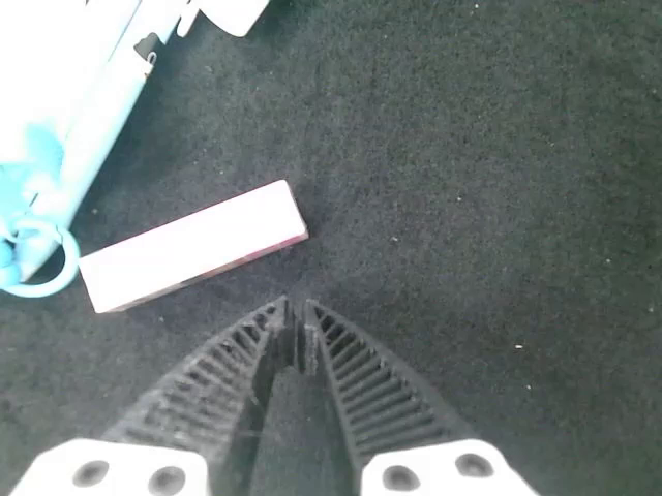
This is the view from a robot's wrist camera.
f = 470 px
the pink eraser real-world length ... 7 centimetres
the pink eraser physical width ... 2 centimetres
